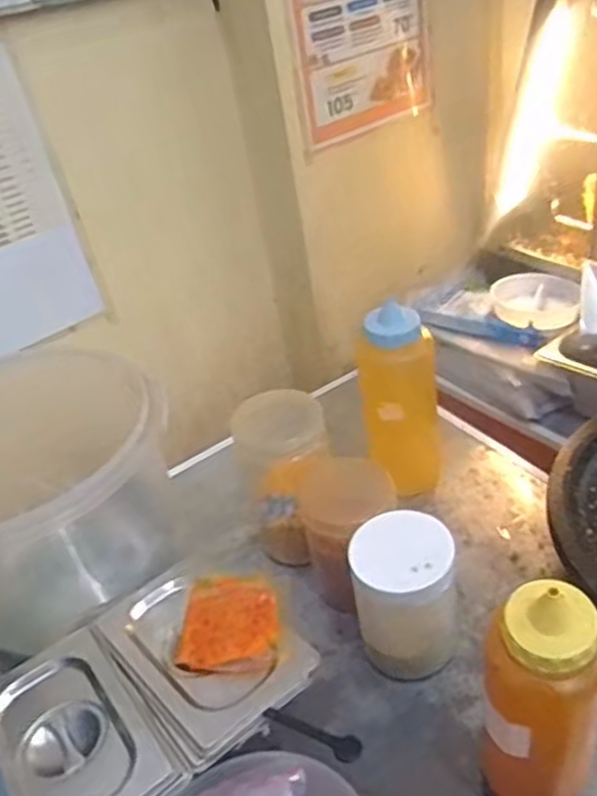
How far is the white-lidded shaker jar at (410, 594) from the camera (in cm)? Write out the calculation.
Edges: (398, 509), (410, 680)
Physical span ≈ 15.4 cm
Apparent span = √((410 − 398)² + (680 − 509)²) = 171 px
Focal length ≈ 740 px
Depth = focal length × physical span / apparent span = 740 × 15.4 / 171 = 66.6 cm
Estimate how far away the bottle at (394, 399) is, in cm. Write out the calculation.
Edges: (388, 299), (407, 498)
Physical span ≈ 22.0 cm
Apparent span = √((407 − 388)² + (498 − 299)²) = 200 px
Depth = focal length × physical span / apparent span = 740 × 22.0 / 200 = 81.4 cm
